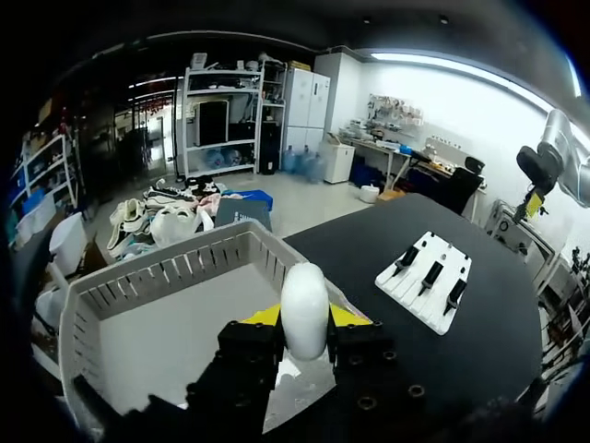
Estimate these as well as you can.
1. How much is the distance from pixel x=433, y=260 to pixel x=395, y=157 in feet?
~10.0 feet.
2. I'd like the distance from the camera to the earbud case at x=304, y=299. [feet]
~0.3 feet.
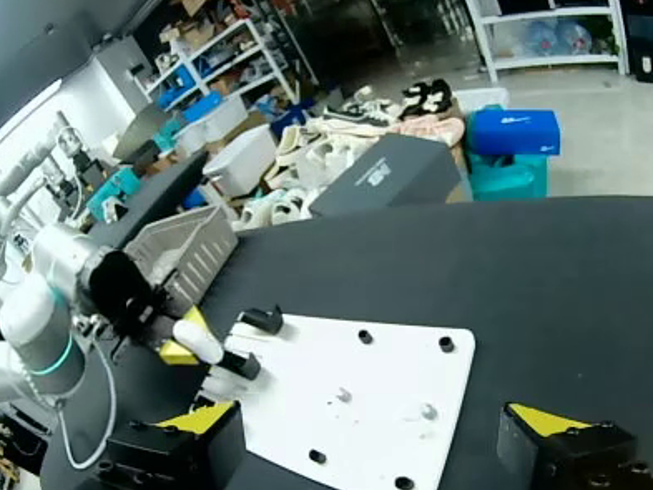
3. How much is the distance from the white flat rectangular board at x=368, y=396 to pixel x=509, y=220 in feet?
~0.8 feet.
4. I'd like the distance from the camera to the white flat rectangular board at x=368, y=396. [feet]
~0.9 feet.
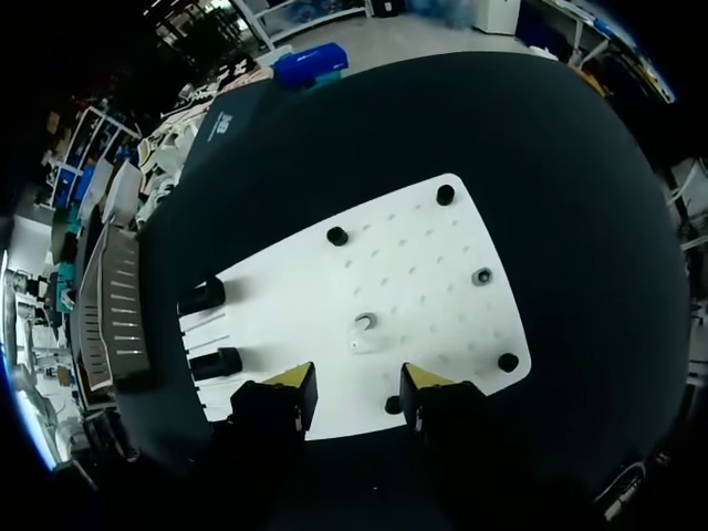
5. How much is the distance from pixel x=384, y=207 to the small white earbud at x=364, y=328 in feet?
~0.3 feet.
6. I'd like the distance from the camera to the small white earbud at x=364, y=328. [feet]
~0.5 feet.
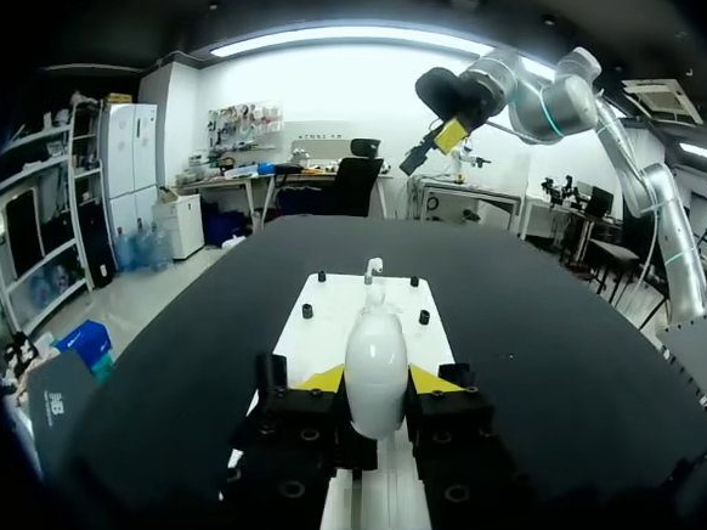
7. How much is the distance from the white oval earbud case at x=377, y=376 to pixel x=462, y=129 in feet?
~0.9 feet.
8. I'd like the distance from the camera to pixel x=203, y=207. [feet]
~8.8 feet.
